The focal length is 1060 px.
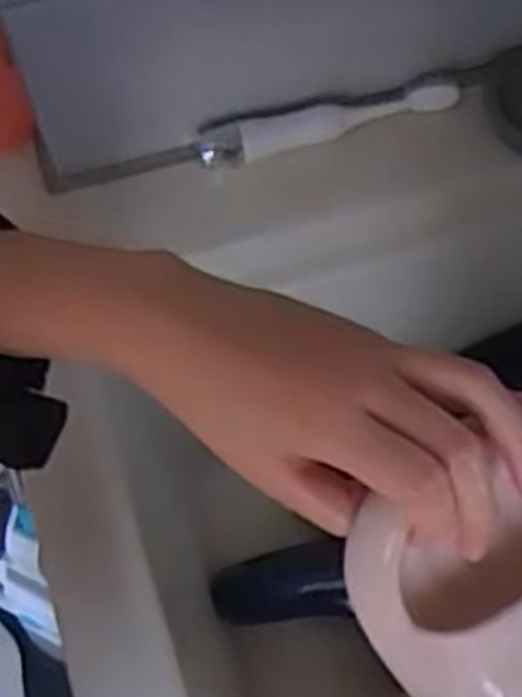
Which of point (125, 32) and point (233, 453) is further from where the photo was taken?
point (125, 32)

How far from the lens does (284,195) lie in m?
0.685

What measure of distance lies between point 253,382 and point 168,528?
0.370 metres

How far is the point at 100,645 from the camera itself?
1.850 ft

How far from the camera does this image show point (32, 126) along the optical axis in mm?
680

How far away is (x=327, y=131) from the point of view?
69.5 cm

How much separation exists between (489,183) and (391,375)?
37.2 cm

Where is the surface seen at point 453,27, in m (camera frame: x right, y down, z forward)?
(0.119, -0.197, 0.680)

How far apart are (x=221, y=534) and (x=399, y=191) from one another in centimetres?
25.5

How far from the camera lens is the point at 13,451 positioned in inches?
17.74

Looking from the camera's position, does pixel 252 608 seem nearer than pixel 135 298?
No

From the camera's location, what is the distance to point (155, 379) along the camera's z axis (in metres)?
0.386

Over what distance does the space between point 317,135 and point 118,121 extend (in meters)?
0.126

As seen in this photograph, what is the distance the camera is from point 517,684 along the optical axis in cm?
36.4

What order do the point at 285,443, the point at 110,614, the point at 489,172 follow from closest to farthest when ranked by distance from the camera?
the point at 285,443 → the point at 110,614 → the point at 489,172

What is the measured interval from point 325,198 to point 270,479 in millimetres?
340

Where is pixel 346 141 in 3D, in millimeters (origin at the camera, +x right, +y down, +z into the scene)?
(54, -130, 691)

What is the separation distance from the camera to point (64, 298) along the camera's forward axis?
1.299 ft

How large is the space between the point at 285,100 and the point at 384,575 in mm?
394

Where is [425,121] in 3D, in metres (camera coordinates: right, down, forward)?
(0.106, -0.144, 0.697)

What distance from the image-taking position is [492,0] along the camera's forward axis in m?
0.676

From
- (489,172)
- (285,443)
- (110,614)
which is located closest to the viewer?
(285,443)

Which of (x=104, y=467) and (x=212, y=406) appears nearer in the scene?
(x=212, y=406)
